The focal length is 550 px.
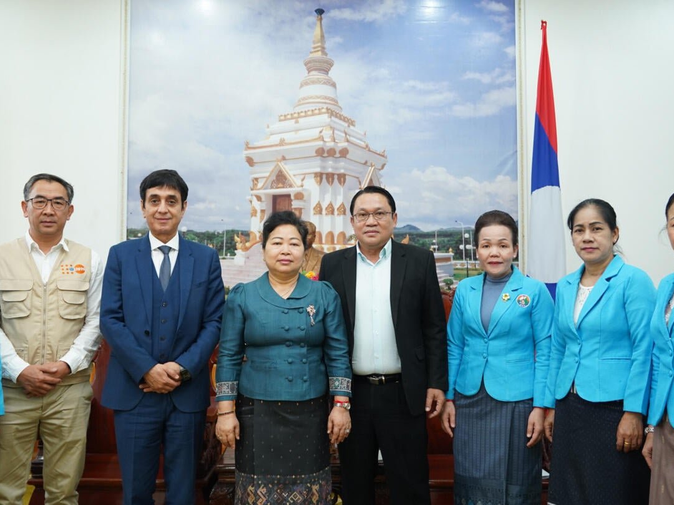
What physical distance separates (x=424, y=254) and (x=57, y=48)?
333 centimetres

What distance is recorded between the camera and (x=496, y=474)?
215 cm

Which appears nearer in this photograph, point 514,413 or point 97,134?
point 514,413

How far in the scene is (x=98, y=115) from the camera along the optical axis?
4.05m

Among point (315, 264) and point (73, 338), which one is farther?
point (315, 264)

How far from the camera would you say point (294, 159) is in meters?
4.14

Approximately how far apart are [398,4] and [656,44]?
194cm

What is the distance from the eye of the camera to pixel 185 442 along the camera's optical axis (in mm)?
2155

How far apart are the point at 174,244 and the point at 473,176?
8.40 ft

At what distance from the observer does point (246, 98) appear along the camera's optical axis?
4.12 metres

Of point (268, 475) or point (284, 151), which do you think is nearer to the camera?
point (268, 475)

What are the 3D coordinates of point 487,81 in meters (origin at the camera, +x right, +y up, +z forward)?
(1.12, 1.28, 4.18)

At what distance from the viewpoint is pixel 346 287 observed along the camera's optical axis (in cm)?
233

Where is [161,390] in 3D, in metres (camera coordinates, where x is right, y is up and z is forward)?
(-0.68, -0.54, 2.12)

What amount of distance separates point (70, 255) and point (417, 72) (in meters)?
2.84

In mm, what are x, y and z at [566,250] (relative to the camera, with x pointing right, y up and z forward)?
(1719, 16, 4200)

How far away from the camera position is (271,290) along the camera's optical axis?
2149 mm

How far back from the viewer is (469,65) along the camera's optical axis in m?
4.18

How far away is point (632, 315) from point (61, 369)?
2.22 metres

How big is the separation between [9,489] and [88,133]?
262 centimetres

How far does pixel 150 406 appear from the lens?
84.0 inches
